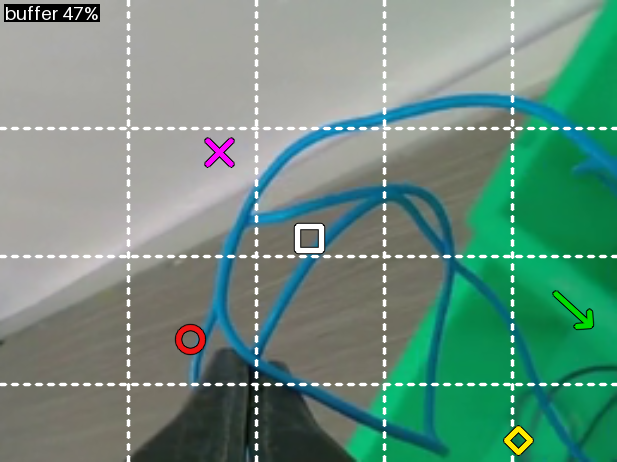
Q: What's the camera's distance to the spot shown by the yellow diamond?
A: 0.330 m
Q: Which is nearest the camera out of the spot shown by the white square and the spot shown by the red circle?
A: the spot shown by the white square
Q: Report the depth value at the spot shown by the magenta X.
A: 0.486 m
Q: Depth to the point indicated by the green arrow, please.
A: 0.231 m
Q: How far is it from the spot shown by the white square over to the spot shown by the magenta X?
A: 0.078 m
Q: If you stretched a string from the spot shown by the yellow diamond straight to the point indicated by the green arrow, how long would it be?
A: 0.117 m
